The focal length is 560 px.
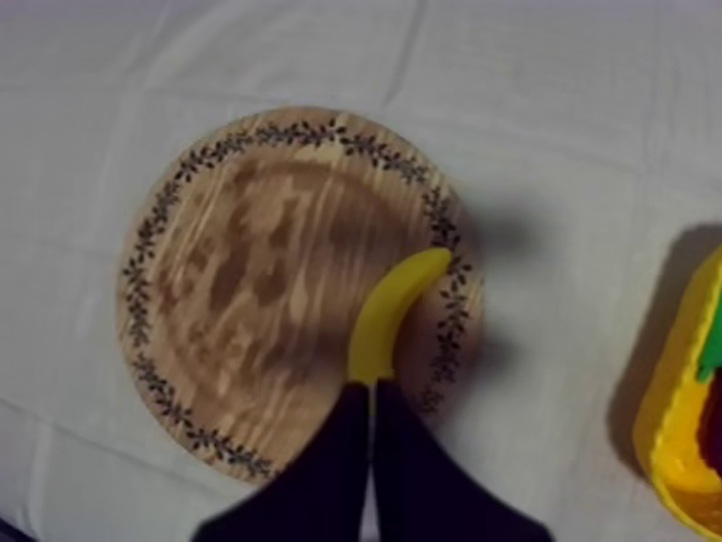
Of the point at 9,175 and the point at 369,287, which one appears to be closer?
the point at 369,287

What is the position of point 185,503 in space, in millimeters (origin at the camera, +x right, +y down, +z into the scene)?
(-154, 199, 436)

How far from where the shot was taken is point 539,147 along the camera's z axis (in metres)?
0.428

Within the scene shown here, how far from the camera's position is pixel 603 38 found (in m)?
0.430

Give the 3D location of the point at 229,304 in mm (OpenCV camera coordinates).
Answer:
(-107, 27, 448)

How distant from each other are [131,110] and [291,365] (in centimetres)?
28.6

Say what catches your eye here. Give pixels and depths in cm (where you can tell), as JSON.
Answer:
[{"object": "basket", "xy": [665, 391], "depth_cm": 31.8}, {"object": "banana", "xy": [391, 310]}, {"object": "board", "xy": [241, 274], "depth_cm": 44.9}]

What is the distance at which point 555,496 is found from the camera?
39.5 centimetres

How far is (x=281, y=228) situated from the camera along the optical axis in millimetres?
448

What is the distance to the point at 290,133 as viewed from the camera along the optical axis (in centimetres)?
44.9

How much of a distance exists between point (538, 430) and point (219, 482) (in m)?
0.262

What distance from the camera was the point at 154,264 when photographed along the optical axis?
457mm

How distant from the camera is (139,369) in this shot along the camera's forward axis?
1.465 ft

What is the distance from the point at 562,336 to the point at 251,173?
0.925ft

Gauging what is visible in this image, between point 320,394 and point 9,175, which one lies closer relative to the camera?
point 320,394

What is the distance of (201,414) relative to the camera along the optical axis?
43.6 cm

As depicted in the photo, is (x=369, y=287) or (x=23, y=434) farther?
(x=23, y=434)

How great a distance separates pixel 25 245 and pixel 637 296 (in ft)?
1.854
